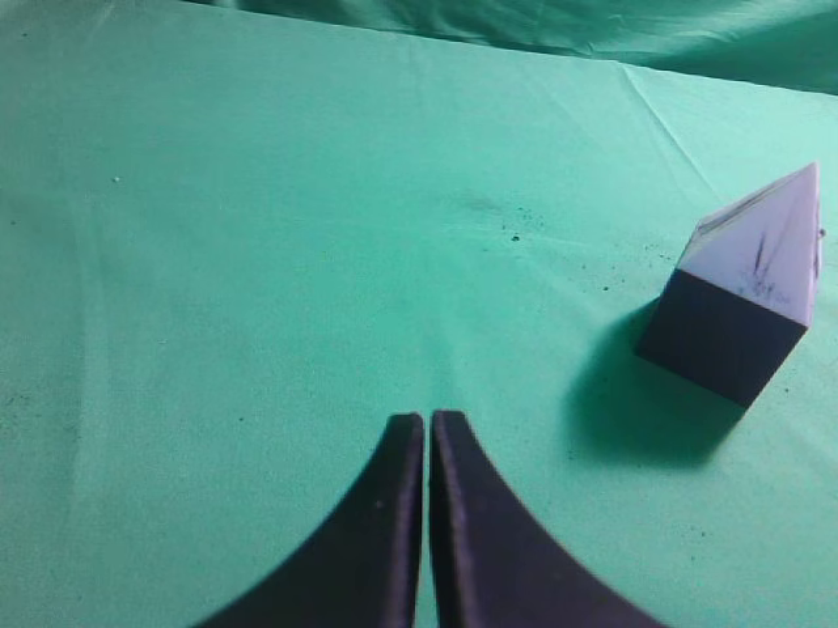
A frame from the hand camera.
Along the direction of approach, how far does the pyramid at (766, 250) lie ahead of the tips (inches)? approx. 8.0 inches
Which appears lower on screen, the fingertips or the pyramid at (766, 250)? the fingertips
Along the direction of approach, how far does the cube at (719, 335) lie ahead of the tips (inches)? approx. 7.4 inches
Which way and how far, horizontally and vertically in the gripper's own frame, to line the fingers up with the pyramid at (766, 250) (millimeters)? 166 millimeters right, 22 millimeters down
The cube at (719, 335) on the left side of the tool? no
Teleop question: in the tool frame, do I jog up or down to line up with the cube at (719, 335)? down
